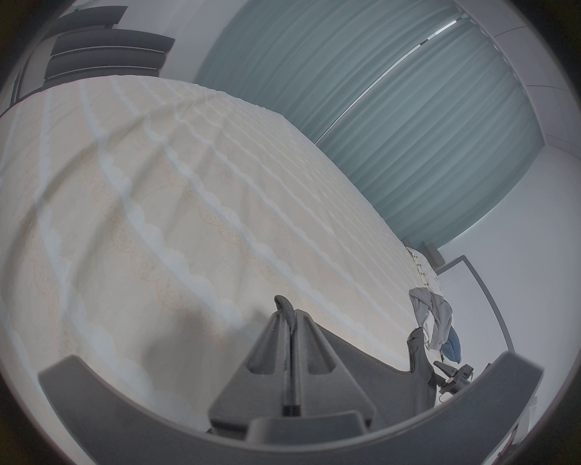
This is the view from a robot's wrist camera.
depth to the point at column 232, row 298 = 11.9 centimeters
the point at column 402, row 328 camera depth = 29.3 centimeters
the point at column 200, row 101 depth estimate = 29.1 centimeters
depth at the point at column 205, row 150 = 19.9 centimeters
